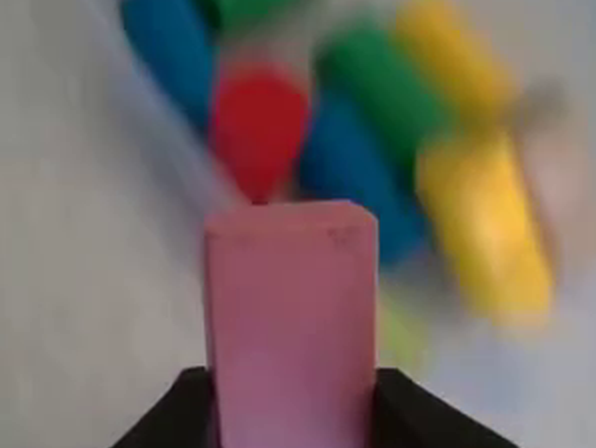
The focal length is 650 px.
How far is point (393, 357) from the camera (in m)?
0.21
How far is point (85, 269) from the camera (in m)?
0.24
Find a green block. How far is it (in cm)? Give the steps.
Pixel: (363, 63)
Endpoints: (365, 117), (420, 74)
Apparent size = sqrt((420 - 365)^2 + (117 - 74)^2) = 70 px
Actual size: about 2.4 cm
Distance = focal length * actual size / apparent size = 650 * 2.4 / 70 = 22.3 cm
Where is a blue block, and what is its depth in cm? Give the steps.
Pixel: (167, 33)
Endpoints: (149, 67), (209, 37)
Apparent size = sqrt((209 - 149)^2 + (67 - 37)^2) = 67 px
Actual size: about 2.4 cm
Distance = focal length * actual size / apparent size = 650 * 2.4 / 67 = 23.3 cm
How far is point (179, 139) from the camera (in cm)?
25.5
